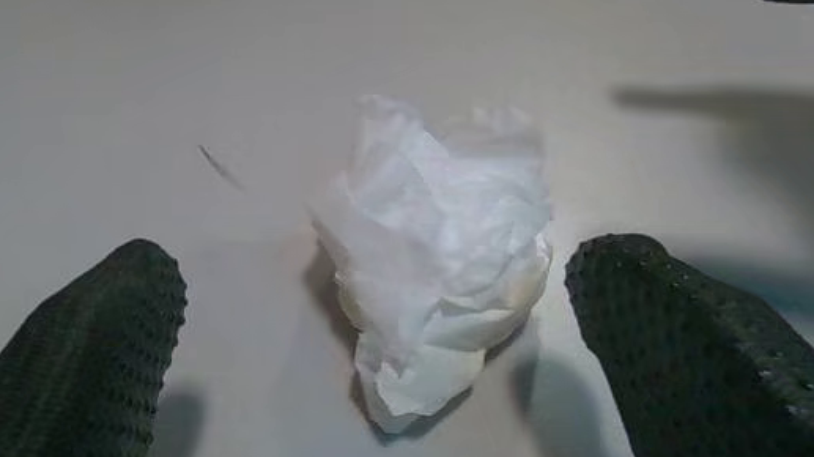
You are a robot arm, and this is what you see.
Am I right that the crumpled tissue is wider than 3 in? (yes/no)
No
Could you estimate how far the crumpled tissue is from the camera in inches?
4.6
